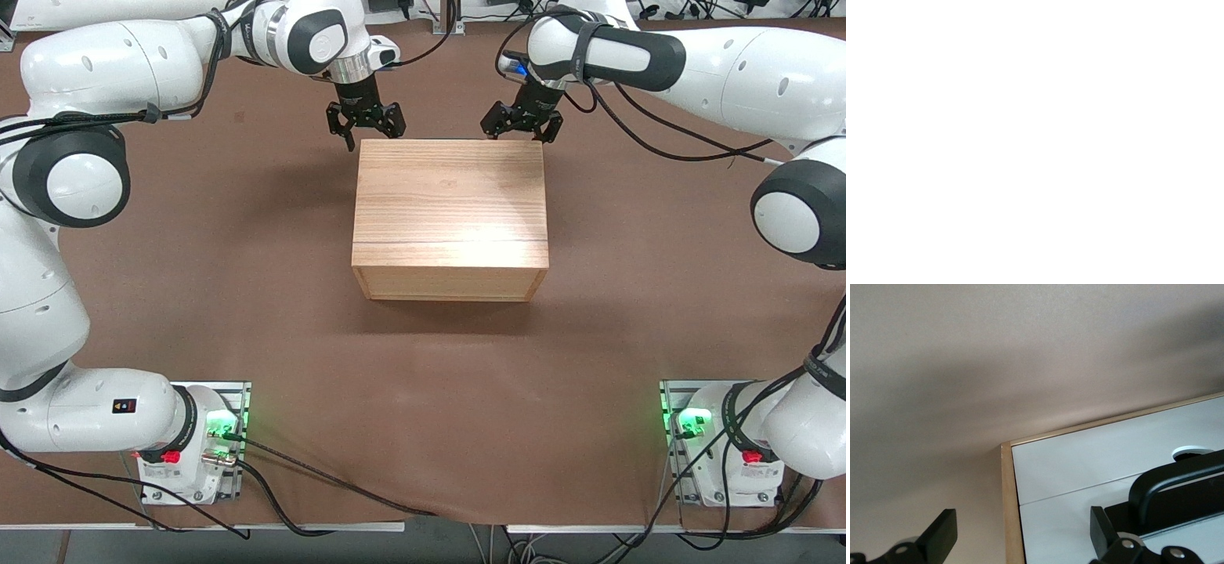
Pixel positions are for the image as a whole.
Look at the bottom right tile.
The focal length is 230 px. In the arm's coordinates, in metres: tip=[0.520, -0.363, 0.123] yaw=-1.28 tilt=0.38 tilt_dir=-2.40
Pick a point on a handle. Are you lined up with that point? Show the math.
Handle: pixel (1176, 483)
Where the gripper would land: (1012, 435)
Error right in the picture ≈ 0.095 m
Error up in the picture ≈ 0.031 m (measured parallel to the ground, though from here the point appears below the landing spot)
Picture right, in the arm's axes = (cos(yaw), sin(yaw)) = (cos(-1.28), sin(-1.28)) = (0.287, -0.958)
Picture up, in the arm's axes = (-sin(yaw), cos(yaw)) = (0.958, 0.287)
Move = error right × picture right + error up × picture up = 0.095 × (0.287, -0.958) + 0.031 × (0.958, 0.287) = (0.057, -0.082) m
New position = tip + move = (0.520, -0.363) + (0.057, -0.082) = (0.577, -0.445) m
Distance to move = √(0.057² + (-0.082)²) = 0.100 m
Lined up (within 0.02 m)? 0.100 ≥ 0.02, so no
